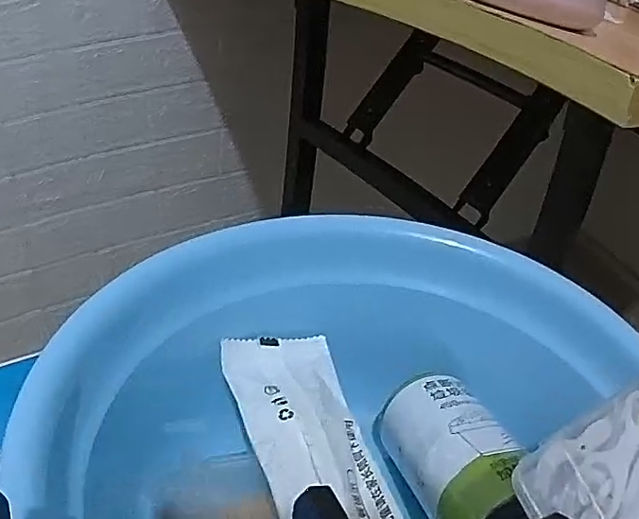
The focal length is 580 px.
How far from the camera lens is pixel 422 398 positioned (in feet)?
0.833

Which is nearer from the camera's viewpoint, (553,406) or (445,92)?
(553,406)

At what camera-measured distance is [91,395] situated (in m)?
0.182

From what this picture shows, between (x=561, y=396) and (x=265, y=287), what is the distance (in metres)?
0.146

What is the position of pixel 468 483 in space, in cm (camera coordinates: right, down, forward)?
(5.9, 7.9, 20.0)

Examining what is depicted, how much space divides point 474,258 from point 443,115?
0.794 meters

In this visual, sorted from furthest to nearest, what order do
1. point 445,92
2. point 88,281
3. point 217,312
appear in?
1. point 445,92
2. point 88,281
3. point 217,312

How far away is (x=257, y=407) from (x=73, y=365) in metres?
0.084

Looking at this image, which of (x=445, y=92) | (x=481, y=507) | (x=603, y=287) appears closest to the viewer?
(x=481, y=507)

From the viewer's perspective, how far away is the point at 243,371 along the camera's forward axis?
250 mm

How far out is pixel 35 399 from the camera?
0.518 ft

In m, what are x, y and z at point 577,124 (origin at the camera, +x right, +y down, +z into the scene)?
(0.203, -0.106, 0.409)

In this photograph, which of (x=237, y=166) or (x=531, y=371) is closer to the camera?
(x=531, y=371)

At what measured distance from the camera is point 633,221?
4.594ft

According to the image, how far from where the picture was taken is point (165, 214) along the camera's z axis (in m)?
0.833

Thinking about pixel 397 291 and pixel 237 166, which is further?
pixel 237 166

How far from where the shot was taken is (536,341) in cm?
25.8

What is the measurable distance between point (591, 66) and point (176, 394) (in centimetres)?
24.2

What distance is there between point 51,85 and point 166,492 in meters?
0.583

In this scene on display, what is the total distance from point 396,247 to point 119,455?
0.510 feet

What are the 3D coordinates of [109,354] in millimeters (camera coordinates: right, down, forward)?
(-75, 34, 197)

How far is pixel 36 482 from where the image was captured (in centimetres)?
13.6

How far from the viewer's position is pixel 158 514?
20.5cm
